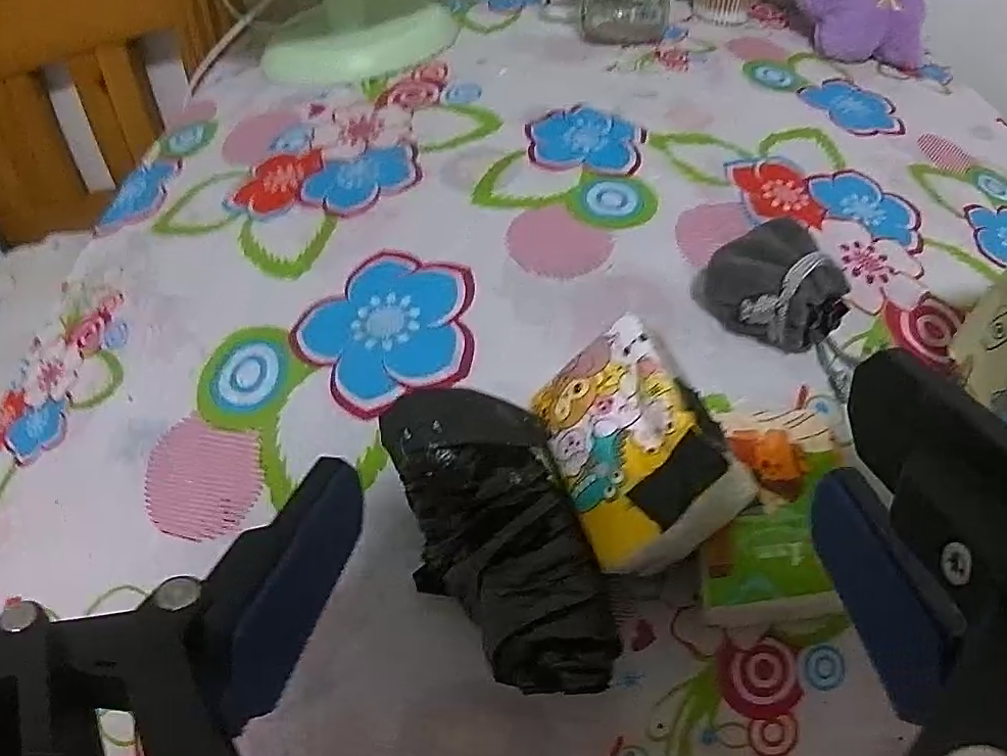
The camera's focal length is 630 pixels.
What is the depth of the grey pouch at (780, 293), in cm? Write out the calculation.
Real span ~ 5.9 cm
Edge pixels: (729, 242), (826, 340)
Apparent span = sqrt((826 - 729)**2 + (340 - 242)**2) = 138 px
Distance = focal length * real span / apparent span = 630 * 5.9 / 138 = 26.9 cm
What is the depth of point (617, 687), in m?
0.17
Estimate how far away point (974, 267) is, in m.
0.31
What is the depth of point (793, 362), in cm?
26.1
